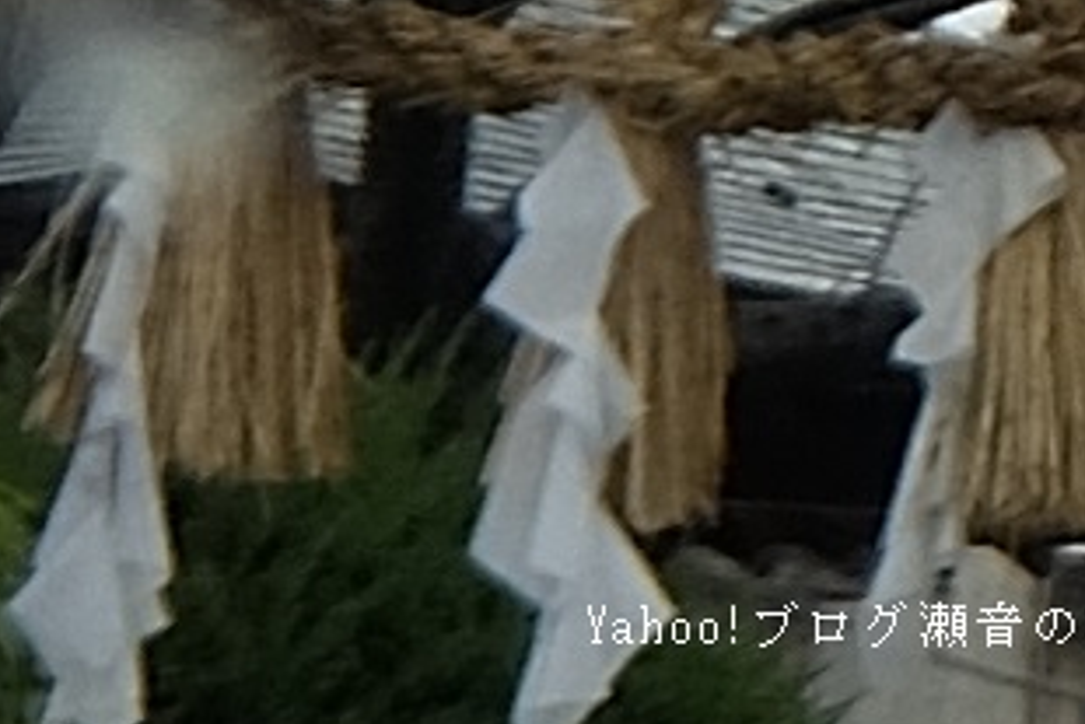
### What's the camera depth reading for the straw tassel @ (x=670, y=337)? [feet]
11.9 ft.

### check: width of the hanging straw bundle @ (x=232, y=309) < 1.4 ft? Yes or no?
yes

### Give me the range from the camera to the white paper streamer @ (x=950, y=323). [feet]
Looks like 11.7 ft.

### What is the length of the straw tassel @ (x=670, y=337) at its widest or tallest, whichever is longer? [feet]
About 1.0 ft.

